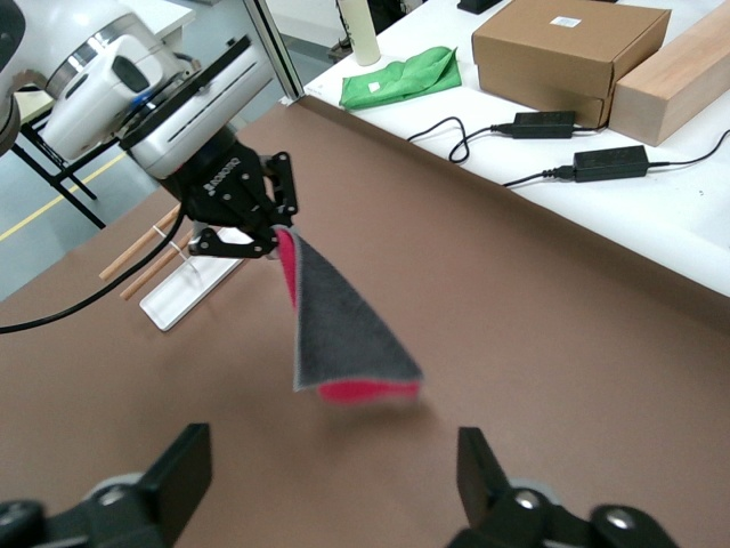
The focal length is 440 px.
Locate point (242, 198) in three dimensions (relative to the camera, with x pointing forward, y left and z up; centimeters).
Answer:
(39.3, 11.2, 6.9)

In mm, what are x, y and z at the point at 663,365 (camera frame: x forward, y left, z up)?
(542, -366, -112)

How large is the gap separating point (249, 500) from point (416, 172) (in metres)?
0.64

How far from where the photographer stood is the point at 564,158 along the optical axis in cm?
80.1

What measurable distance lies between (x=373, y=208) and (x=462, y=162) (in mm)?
198

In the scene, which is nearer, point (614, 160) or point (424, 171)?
point (614, 160)

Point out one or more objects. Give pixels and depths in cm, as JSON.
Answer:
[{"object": "cardboard box", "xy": [564, 51], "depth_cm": 77.3}, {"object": "green cloth", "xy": [399, 80], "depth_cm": 105.5}, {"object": "table", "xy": [228, 400], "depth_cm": 68.3}, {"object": "white bench", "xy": [639, 193], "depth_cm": 71.0}]

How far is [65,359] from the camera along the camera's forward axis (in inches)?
32.88

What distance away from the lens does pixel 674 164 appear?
0.72 meters

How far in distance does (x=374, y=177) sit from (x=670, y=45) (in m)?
0.57

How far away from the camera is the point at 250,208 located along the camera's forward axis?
1.312ft

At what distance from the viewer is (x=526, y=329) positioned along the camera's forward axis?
2.035ft

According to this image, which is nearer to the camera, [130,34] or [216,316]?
[130,34]

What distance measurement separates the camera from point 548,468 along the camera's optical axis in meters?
0.51

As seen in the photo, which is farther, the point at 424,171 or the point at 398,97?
the point at 398,97

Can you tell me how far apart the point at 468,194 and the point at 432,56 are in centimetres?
45.3

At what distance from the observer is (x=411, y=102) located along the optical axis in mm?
1036

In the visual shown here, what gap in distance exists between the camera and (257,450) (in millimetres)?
621
